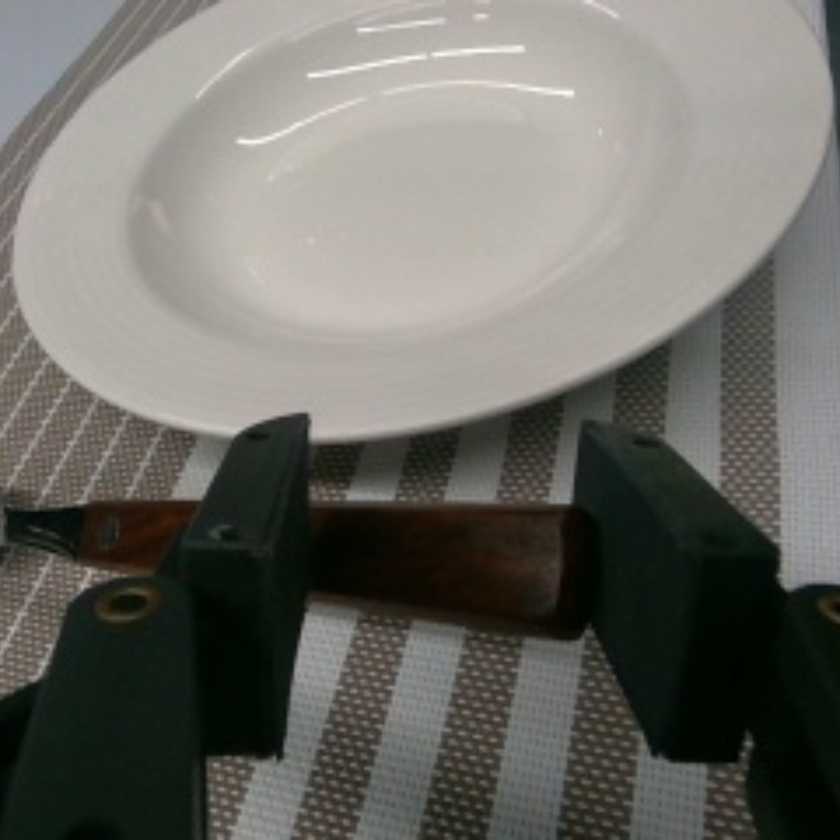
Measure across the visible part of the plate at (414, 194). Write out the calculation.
Physical size ≈ 19.6 cm
Edge pixels: (19, 220), (792, 220)
Apparent size = 792 - 19 = 773 px
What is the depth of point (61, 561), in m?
0.187
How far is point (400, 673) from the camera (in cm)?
15.3
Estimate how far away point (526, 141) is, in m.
0.233
